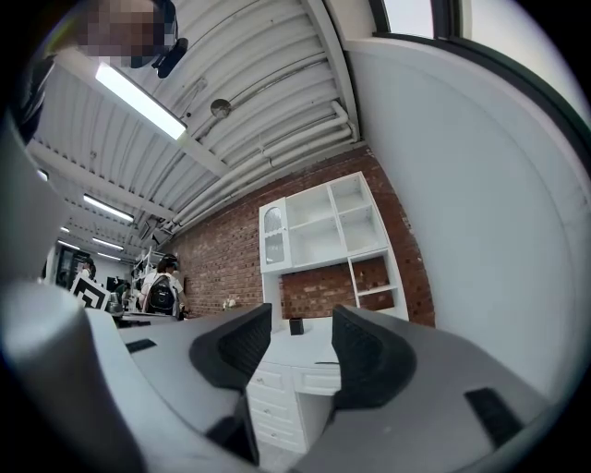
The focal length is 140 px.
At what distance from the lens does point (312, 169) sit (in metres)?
1.64

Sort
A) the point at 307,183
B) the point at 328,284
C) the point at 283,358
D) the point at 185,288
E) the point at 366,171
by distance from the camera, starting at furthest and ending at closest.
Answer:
the point at 185,288 → the point at 307,183 → the point at 366,171 → the point at 328,284 → the point at 283,358

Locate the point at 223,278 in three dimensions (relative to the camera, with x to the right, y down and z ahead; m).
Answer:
(-0.997, 0.568, 1.709)

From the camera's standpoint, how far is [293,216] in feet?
4.25

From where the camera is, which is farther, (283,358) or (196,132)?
(196,132)

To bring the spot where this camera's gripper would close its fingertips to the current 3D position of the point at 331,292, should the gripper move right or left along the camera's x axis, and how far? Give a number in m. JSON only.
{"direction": "right", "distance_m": 0.293}

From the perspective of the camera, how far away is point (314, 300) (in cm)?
117.4

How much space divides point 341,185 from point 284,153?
83.8 centimetres

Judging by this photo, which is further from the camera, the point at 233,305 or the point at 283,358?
the point at 233,305

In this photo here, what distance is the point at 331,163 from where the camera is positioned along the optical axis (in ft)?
5.11

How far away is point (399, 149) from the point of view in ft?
2.60

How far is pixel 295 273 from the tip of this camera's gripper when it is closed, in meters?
1.26

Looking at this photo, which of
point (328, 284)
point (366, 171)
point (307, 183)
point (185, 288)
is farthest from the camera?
point (185, 288)

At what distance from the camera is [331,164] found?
5.071 ft

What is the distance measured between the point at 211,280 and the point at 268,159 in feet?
6.10

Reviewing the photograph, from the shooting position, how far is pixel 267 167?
157.5cm

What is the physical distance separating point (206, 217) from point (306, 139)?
7.274ft

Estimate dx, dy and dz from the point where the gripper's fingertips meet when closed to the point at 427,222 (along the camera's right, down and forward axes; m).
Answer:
(0.890, -0.151, 0.643)

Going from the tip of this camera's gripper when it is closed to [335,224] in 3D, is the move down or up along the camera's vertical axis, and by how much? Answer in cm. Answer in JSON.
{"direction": "up", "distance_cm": 15.1}

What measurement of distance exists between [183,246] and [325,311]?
10.259 feet

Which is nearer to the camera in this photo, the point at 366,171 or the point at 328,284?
the point at 328,284

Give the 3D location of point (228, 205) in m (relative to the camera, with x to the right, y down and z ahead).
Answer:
(-1.154, -0.514, 2.152)

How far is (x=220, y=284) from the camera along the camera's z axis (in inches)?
67.47

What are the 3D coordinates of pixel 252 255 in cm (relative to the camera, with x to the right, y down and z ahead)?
(-54.2, 22.8, 161.3)

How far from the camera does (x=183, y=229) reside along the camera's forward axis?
269.3 centimetres

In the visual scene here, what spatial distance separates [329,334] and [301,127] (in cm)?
215.7

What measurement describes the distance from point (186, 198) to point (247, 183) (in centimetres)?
152.9
